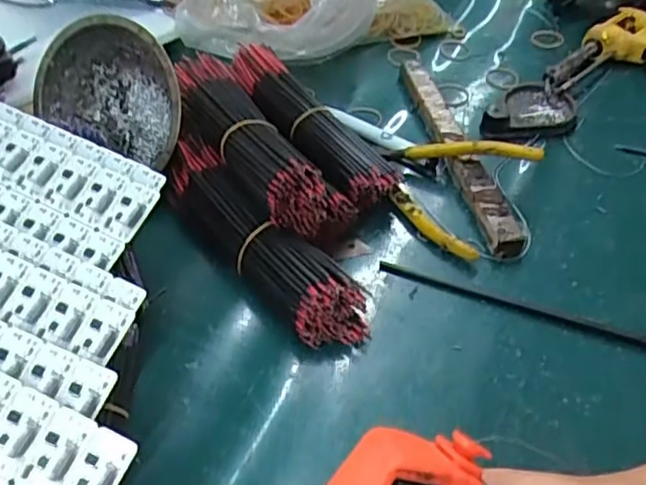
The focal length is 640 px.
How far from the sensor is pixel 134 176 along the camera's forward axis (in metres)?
0.366

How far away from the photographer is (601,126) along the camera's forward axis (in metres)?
0.565

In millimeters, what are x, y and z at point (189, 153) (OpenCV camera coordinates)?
(-97, -65, 467)

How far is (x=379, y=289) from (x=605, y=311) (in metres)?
0.151

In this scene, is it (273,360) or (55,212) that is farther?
(273,360)

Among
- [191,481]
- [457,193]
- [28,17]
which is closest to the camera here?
[191,481]

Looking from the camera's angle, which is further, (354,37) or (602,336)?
(354,37)

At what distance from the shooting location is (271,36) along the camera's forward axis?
532mm

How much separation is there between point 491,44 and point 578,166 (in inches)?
7.96

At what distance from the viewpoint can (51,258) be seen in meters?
0.334

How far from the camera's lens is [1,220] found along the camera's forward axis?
34.5cm

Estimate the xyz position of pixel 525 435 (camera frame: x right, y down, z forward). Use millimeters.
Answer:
(115, 110, 363)

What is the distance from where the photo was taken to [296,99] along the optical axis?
0.491 metres

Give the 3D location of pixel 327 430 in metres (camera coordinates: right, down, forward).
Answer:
(0.003, 0.105, 0.361)

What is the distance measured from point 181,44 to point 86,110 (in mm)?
125

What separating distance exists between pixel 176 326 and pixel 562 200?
1.019ft

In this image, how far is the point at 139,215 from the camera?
352mm

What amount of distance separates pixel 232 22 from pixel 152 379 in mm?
310

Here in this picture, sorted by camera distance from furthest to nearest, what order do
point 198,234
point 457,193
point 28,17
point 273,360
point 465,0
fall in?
point 465,0 > point 28,17 > point 457,193 > point 198,234 > point 273,360

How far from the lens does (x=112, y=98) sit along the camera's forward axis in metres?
0.488

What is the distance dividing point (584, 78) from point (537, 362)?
34.4cm

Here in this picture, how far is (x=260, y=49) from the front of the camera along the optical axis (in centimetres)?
53.1
